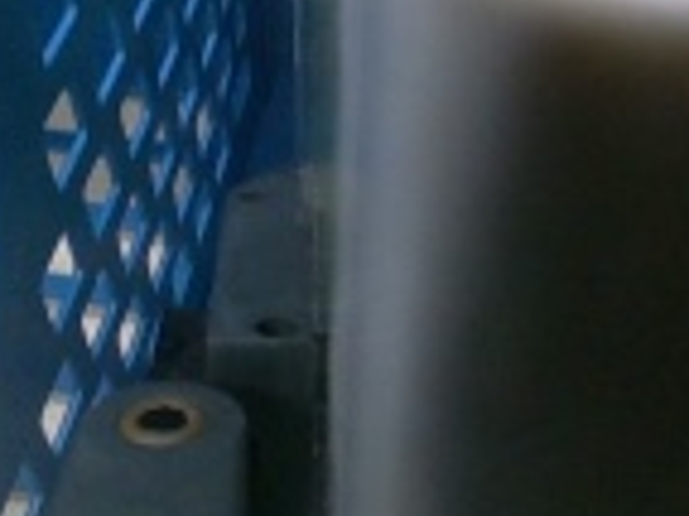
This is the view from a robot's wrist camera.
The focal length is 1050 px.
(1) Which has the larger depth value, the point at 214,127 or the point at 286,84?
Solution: the point at 286,84
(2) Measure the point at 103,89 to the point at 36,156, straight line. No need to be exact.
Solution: 1 inch
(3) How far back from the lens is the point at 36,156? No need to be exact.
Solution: 5 inches
